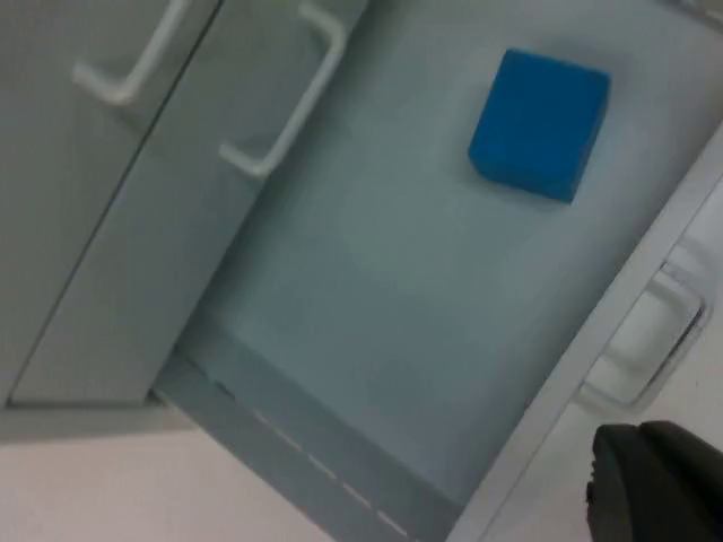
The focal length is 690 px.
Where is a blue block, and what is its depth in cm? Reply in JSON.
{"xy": [541, 125], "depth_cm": 32.2}
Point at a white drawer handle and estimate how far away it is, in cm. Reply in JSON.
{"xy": [644, 351], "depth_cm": 33.7}
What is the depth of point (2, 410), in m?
0.276
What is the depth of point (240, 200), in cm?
32.1
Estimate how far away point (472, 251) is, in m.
0.379
